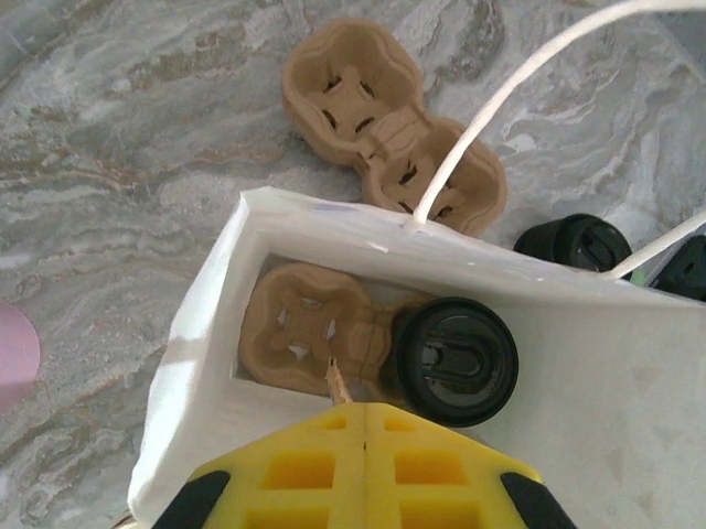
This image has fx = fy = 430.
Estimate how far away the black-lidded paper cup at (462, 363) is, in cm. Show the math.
Physical size ≈ 8.7 cm
Opposite edges: (392, 345), (517, 378)
Size in the image = sqrt((517 - 392)^2 + (378 - 345)^2) = 129 px
Distance from the camera = focal length * physical size / size in the image = 430 * 8.7 / 129 = 29.0 cm
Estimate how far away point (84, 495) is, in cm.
36.9
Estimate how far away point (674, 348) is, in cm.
20.0
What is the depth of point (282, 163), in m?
0.42
